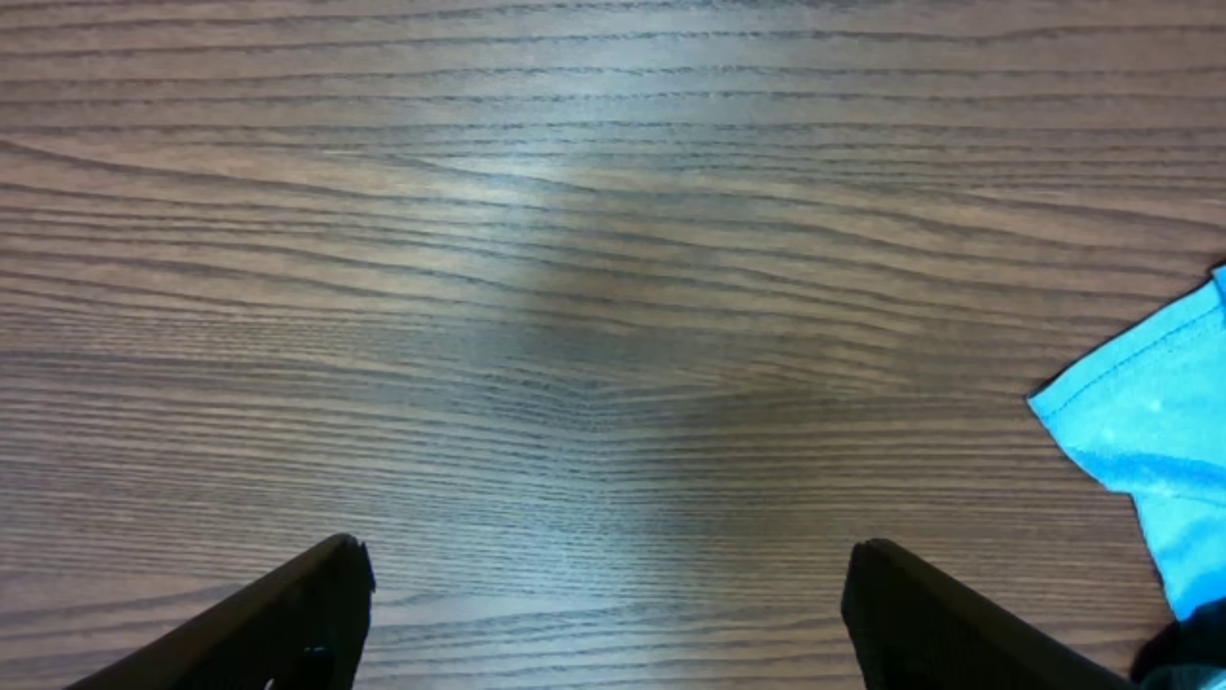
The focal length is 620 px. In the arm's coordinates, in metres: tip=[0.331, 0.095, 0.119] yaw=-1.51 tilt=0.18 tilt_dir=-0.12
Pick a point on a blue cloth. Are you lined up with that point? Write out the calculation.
Blue cloth: at (1131, 411)
Where the gripper would land: (597, 350)
Offset right in the image ≈ 0.192 m
Offset up in the image ≈ -0.021 m
Image right, in the arm's axes = (cos(yaw), sin(yaw)) = (cos(-1.51), sin(-1.51)) = (0.061, -0.998)
Image up, in the arm's axes = (-sin(yaw), cos(yaw)) = (0.998, 0.061)
Move = offset right × image right + offset up × image up = 0.192 × (0.061, -0.998) + (-0.021) × (0.998, 0.061) = (-0.009, -0.193) m
Goal = tip + move = (0.331, 0.095) + (-0.009, -0.193) = (0.322, -0.098) m
Length of the move = √((-0.009)² + (-0.193)²) = 0.193 m
Lined up (within 0.02 m)? 0.193 ≥ 0.02, so no
